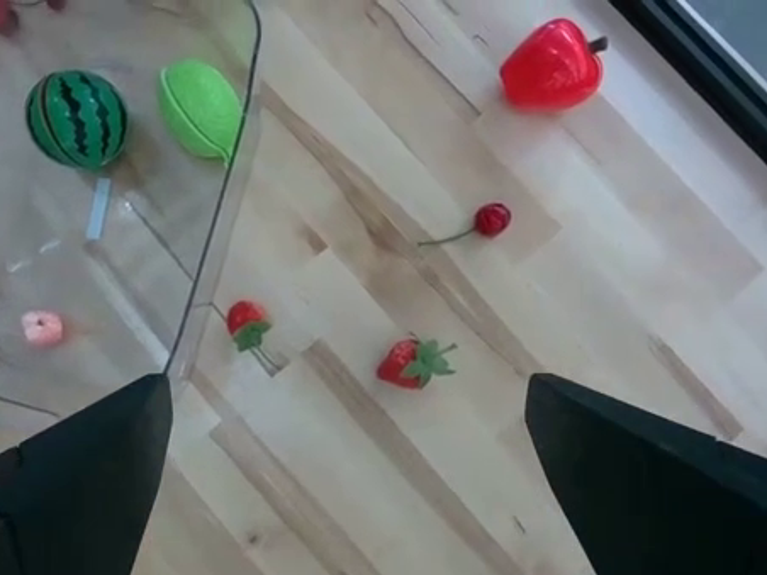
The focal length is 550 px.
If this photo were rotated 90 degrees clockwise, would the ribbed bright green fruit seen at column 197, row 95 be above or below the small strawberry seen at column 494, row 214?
Above
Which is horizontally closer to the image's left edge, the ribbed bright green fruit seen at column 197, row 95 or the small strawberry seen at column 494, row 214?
The ribbed bright green fruit
